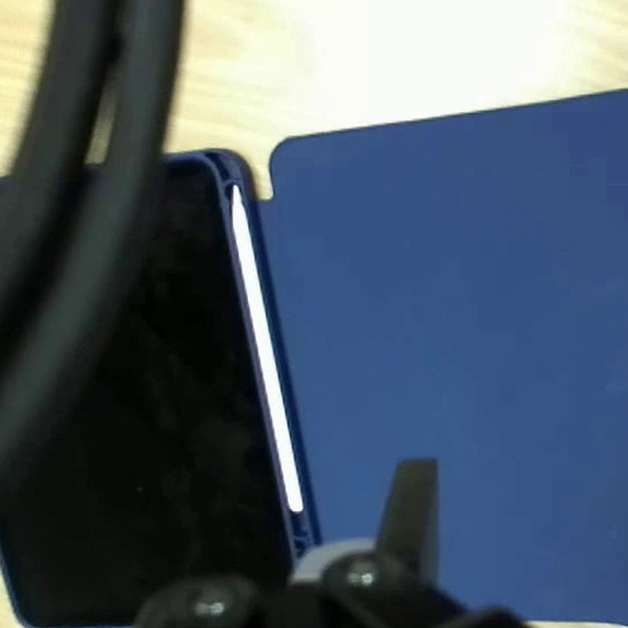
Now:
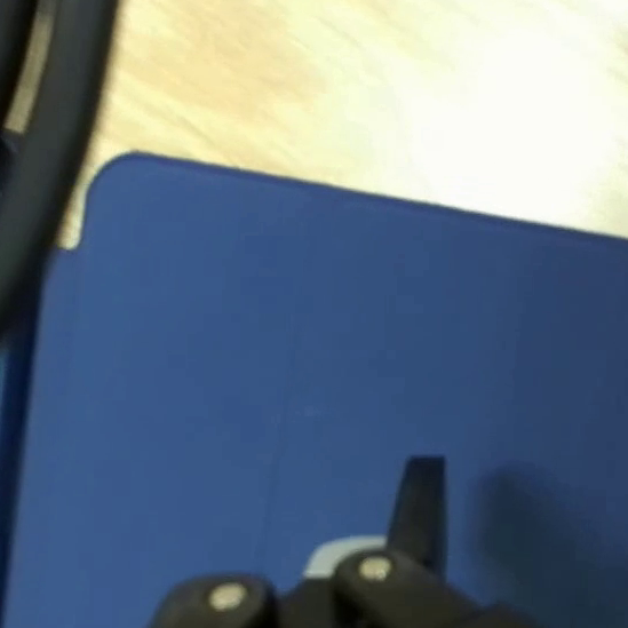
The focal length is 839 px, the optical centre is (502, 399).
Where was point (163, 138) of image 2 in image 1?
[288, 120]
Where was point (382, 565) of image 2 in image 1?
on the gripper
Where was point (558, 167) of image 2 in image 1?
[492, 72]
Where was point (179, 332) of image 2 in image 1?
[336, 212]
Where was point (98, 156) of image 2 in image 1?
[256, 140]
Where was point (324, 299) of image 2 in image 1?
[403, 171]
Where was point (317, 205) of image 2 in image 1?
[385, 127]
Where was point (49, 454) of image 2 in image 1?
[289, 297]
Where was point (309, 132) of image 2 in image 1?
[365, 93]
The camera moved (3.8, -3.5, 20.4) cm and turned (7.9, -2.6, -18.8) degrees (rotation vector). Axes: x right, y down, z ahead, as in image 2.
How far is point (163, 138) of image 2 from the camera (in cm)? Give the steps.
Match in image 1: (288, 120)
Lens distortion: small
Without the rotation = (288, 120) rotated by (-7.9, 2.6, 18.8) degrees = (413, 199)
Parallax in x = 413 - 163 = 250 px
Pixels from centre = 413 - 502 = -89 px
Depth = (focal length * move right - pixels from centre * move ahead) / parallax = (839 * 3.8 - (-89) * 20.4) / 250 = (3188.2 - (-1815.6)) / 250 = 5003.8 / 250 = 20.0 cm
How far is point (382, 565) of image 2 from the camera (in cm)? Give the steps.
Match in image 1: it moves with the camera, so can't triangulate
Estimated depth: about 11.7 cm
